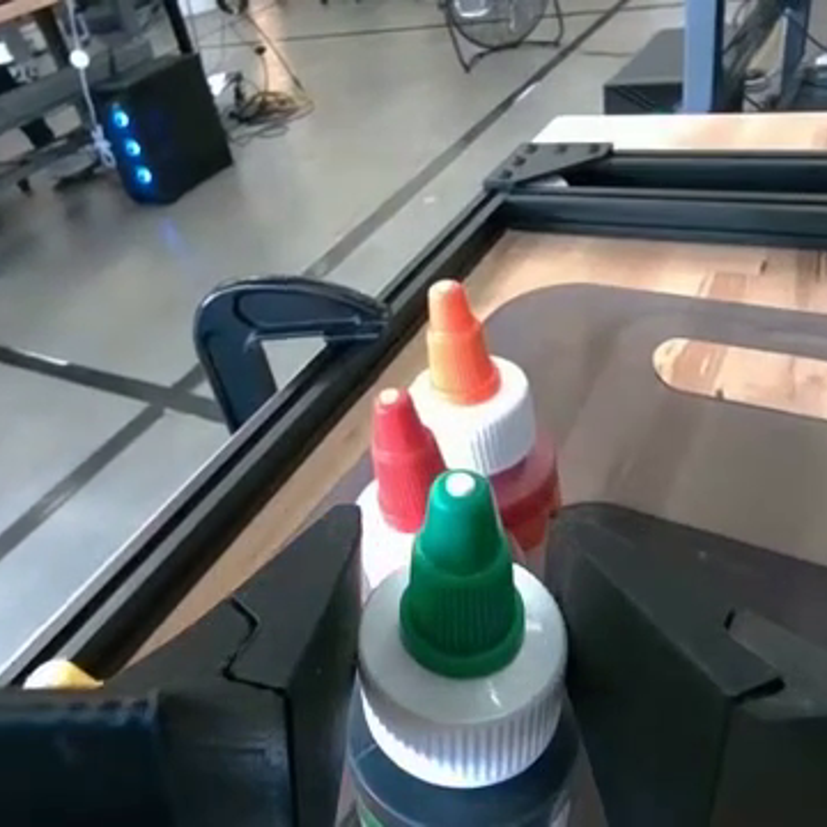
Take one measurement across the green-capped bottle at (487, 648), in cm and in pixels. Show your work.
Actual span ≈ 2.5 cm
Edges: (359, 648), (563, 648)
Apparent span = 563 − 359 = 204 px
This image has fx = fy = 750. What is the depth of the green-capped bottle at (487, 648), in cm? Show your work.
Distance from the camera = focal length × actual span / apparent span = 750 × 2.5 / 204 = 9.2 cm
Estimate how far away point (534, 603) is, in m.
0.094
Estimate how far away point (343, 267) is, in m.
2.447
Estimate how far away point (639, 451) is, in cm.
28.0
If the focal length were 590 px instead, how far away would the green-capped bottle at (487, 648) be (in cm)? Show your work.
Distance from the camera = focal length × actual span / apparent span = 590 × 2.5 / 204 = 7.2 cm
